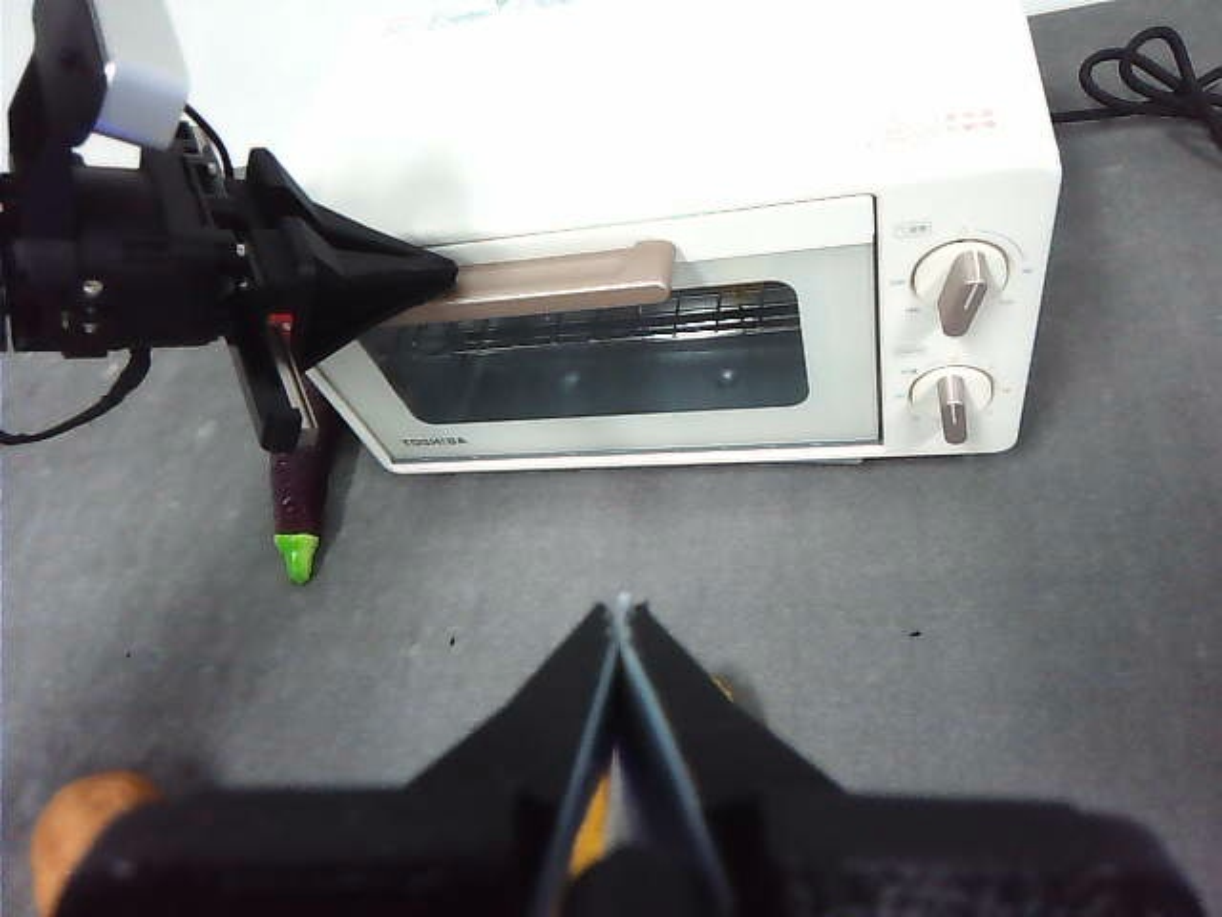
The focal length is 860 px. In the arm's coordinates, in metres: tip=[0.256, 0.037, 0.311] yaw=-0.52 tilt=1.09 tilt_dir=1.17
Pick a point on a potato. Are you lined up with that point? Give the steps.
Potato: pixel (83, 820)
Spot straight below the gripper: below the picture
Offset right in the picture ~ -0.315 m
Offset up in the picture ~ 0.066 m
Picture right, in the arm's axes = (cos(yaw), sin(yaw)) = (cos(-0.52), sin(-0.52)) = (0.868, -0.497)
Picture up, in the arm's axes = (-sin(yaw), cos(yaw)) = (0.497, 0.868)
Move = offset right * picture right + offset up * picture up = -0.315 * (0.868, -0.497) + 0.066 * (0.497, 0.868) = (-0.241, 0.214) m
New position = tip + move = (0.256, 0.037) + (-0.241, 0.214) = (0.015, 0.251) m
Length of the move = sqrt((-0.241)**2 + 0.214**2) = 0.322 m
Lined up (within 0.02 m)? 0.322 >= 0.02, so no
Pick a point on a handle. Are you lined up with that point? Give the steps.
Handle: pixel (564, 281)
Spot straight below the gripper: below the picture
Offset right in the picture ~ -0.048 m
Offset up in the picture ~ 0.216 m
Picture right, in the arm's axes = (cos(yaw), sin(yaw)) = (cos(-0.52), sin(-0.52)) = (0.868, -0.497)
Picture up, in the arm's axes = (-sin(yaw), cos(yaw)) = (0.497, 0.868)
Move = offset right * picture right + offset up * picture up = -0.048 * (0.868, -0.497) + 0.216 * (0.497, 0.868) = (0.066, 0.211) m
New position = tip + move = (0.256, 0.037) + (0.066, 0.211) = (0.322, 0.248) m
Length of the move = sqrt(0.066**2 + 0.211**2) = 0.221 m
Lined up (within 0.02 m)? 0.221 >= 0.02, so no
